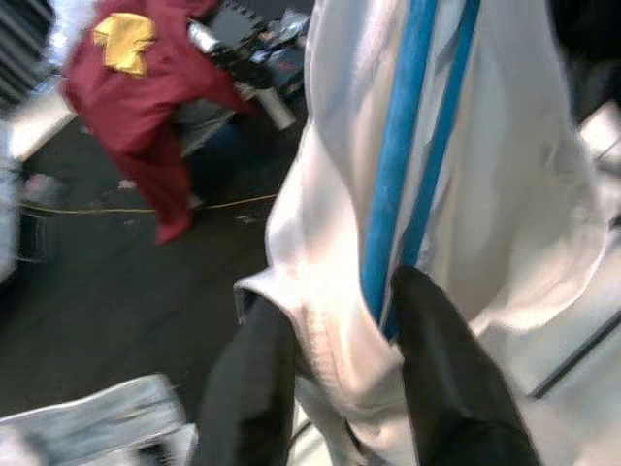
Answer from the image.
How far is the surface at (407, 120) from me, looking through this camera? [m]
Roughly 0.085 meters
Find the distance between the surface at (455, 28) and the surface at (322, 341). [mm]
Roughly 80 millimeters
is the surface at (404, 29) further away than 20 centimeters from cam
No
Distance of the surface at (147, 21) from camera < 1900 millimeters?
Yes
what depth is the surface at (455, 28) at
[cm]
Roughly 9.4 centimeters
